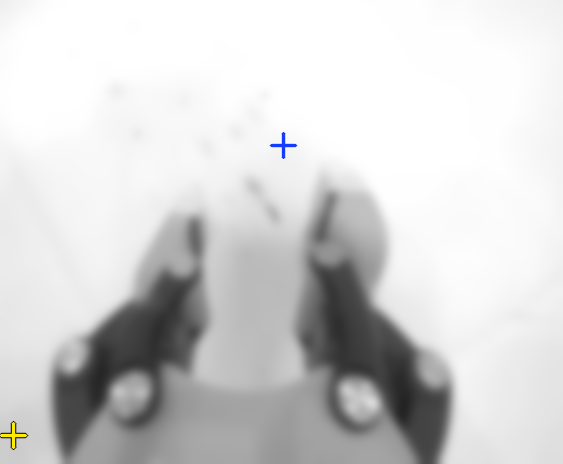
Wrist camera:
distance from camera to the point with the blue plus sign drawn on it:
6.0 inches.
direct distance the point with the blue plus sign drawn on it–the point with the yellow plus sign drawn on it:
8.8 inches.
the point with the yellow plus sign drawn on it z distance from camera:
6.2 inches.
